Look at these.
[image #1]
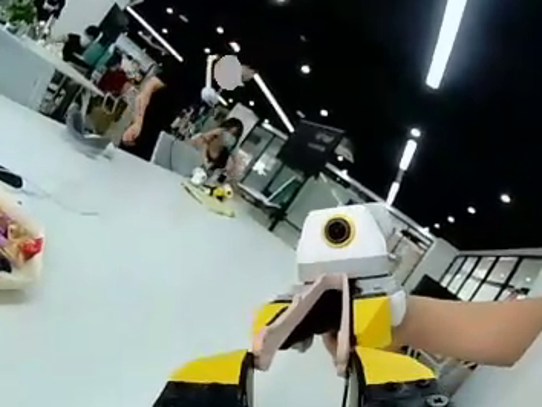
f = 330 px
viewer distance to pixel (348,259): 0.256 meters.
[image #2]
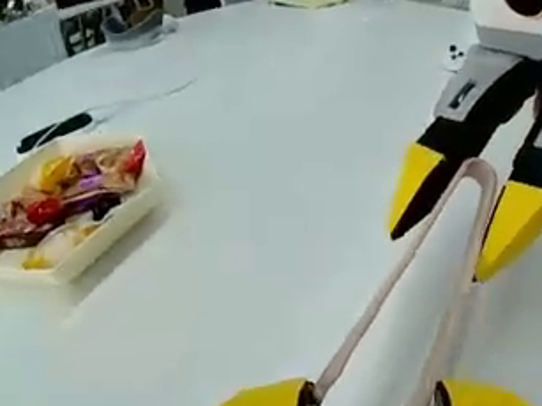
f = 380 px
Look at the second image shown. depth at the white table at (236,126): 0.434 meters.
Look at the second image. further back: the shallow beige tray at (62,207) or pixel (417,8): Pixel (417,8).
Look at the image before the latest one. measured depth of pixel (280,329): 0.150 meters.
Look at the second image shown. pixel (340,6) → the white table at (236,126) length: 1.066 meters.
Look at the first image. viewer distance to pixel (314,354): 0.681 meters.
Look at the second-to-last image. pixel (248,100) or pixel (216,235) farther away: Pixel (248,100).
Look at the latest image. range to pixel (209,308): 0.231 meters.
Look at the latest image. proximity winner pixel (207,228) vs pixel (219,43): Pixel (207,228).
